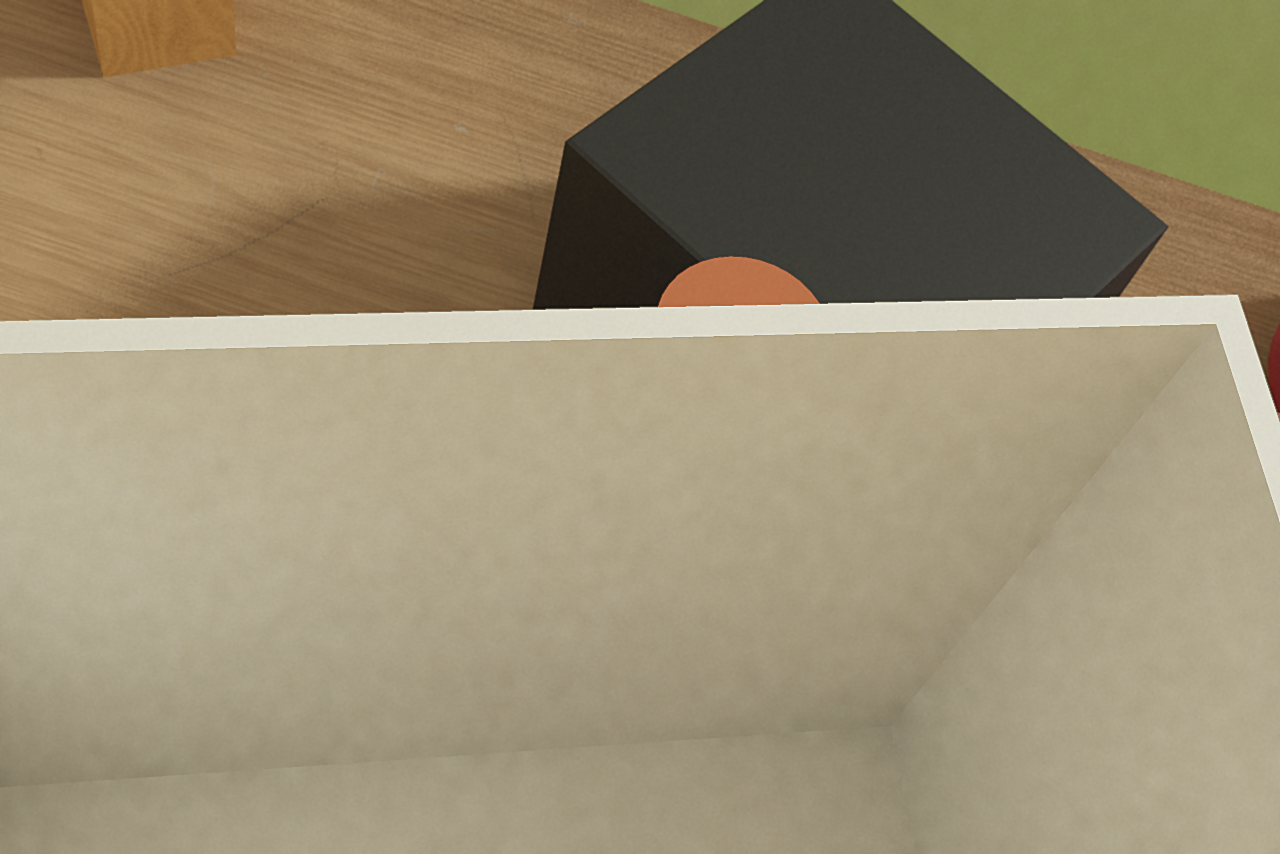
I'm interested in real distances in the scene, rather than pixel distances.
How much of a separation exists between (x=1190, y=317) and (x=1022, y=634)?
3.51 inches

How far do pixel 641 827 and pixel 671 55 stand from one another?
0.701ft

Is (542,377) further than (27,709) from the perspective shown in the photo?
No

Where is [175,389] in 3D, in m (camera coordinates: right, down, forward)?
(-0.061, -0.005, 0.236)

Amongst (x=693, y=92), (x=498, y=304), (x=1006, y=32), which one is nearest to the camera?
(x=693, y=92)

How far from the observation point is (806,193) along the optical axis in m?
0.366

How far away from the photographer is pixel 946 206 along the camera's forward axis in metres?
0.370

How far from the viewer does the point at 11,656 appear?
306 millimetres

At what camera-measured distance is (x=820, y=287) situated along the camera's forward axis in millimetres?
355

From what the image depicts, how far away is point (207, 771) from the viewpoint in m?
0.370

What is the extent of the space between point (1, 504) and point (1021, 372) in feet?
0.484

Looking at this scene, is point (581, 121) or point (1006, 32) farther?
point (1006, 32)

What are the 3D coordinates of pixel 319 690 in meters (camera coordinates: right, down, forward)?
(-0.060, 0.049, 0.338)

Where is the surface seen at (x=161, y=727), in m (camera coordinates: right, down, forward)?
(-0.091, 0.057, 0.344)

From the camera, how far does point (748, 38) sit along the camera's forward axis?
38.4cm

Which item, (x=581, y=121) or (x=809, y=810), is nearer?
(x=809, y=810)

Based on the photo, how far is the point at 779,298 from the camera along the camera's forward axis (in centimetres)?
30.8

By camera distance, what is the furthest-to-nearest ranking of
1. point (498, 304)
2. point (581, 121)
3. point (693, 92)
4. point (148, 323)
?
point (581, 121) → point (498, 304) → point (693, 92) → point (148, 323)

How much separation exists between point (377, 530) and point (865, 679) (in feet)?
0.426

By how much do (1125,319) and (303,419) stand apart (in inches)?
4.53

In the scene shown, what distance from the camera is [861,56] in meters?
0.386

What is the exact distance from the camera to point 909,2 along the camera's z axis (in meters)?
0.817

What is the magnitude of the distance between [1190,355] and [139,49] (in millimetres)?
290
